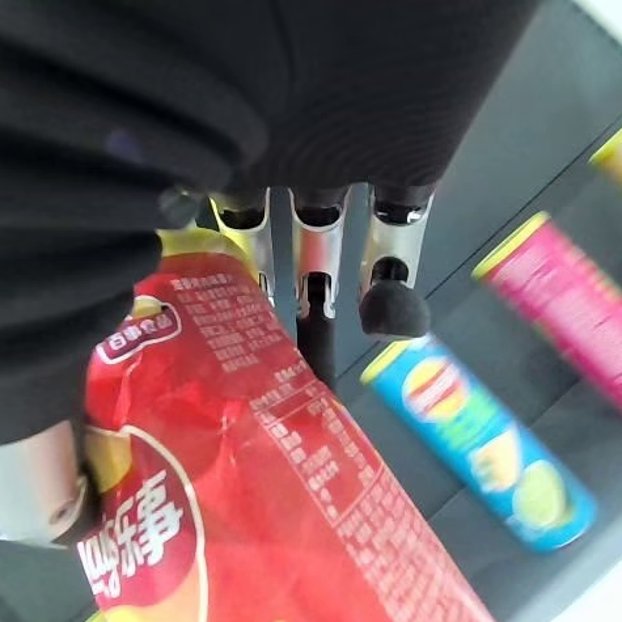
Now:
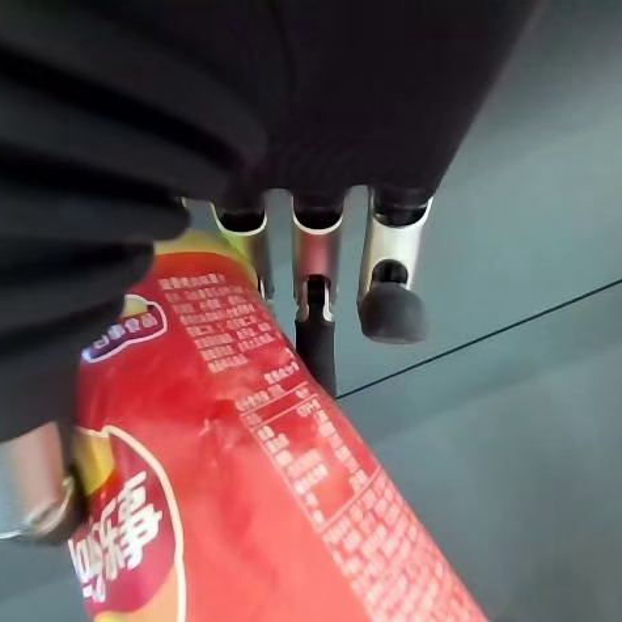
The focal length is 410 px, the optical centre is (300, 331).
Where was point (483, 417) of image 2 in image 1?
[458, 342]
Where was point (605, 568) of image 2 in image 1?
[537, 391]
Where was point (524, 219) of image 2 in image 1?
[444, 228]
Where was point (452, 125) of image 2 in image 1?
on the gripper
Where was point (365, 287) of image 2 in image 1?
on the gripper
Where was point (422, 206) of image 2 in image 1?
on the gripper
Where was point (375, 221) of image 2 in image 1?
on the gripper
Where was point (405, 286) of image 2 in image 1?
on the gripper
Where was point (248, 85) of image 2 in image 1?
on the gripper
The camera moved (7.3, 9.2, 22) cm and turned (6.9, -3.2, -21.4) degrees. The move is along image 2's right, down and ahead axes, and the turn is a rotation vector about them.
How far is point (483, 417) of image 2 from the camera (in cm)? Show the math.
In image 1: (458, 342)
Lens distortion: small
With the camera's turn undone = (458, 342) rotated by (-6.9, 3.2, 21.4) degrees = (463, 456)
Shift in y = 456 - 417 = 39 px
Pixels from centre = 456 - 331 = 125 px
Depth = (focal length * move down - pixels from centre * move ahead) / shift = (410 * 9.2 - 125 * 22) / 39 = (3772 - 2750) / 39 = 1022 / 39 = 26.2 cm
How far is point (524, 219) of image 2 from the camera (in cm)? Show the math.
In image 1: (444, 228)
Lens distortion: small
With the camera's turn undone = (444, 228) rotated by (-6.9, 3.2, 21.4) degrees = (487, 340)
Shift in y = 340 - 219 = 121 px
Pixels from centre = 340 - 331 = 9 px
Depth = (focal length * move down - pixels from centre * move ahead) / shift = (410 * 9.2 - 9 * 22) / 121 = (3772 - 198) / 121 = 3574 / 121 = 29.5 cm
